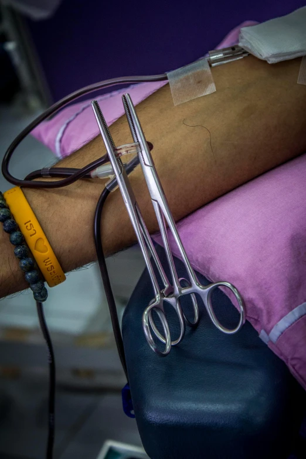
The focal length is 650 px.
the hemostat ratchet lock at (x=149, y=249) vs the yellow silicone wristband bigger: The hemostat ratchet lock
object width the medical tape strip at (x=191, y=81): 2.3 cm
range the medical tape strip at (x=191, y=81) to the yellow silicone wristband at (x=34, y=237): 15.2 cm
